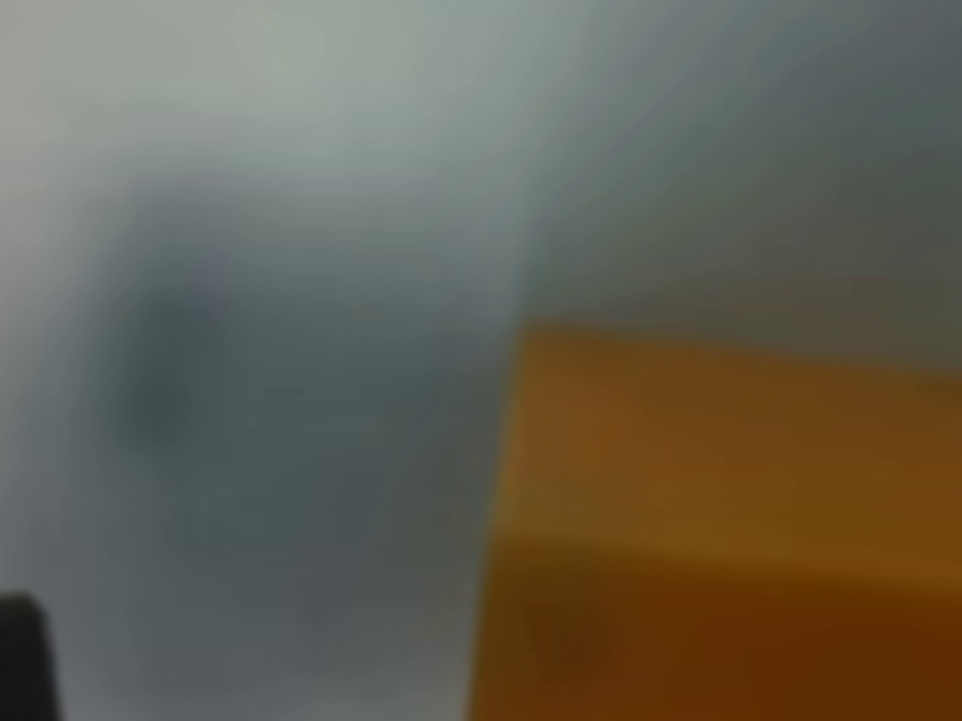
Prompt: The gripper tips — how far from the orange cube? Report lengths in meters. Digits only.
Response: 0.029

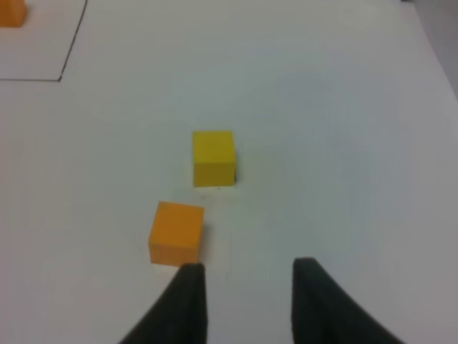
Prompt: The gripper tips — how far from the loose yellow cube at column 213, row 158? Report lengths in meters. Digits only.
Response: 0.286

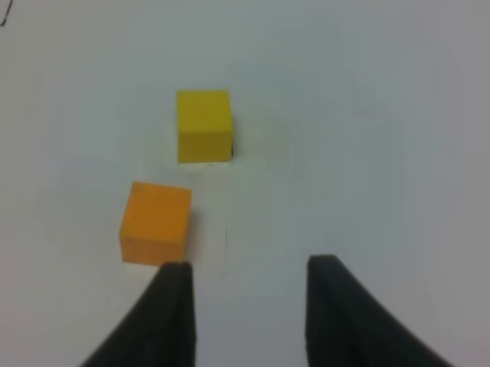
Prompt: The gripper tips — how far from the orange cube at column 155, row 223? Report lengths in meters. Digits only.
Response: 0.239

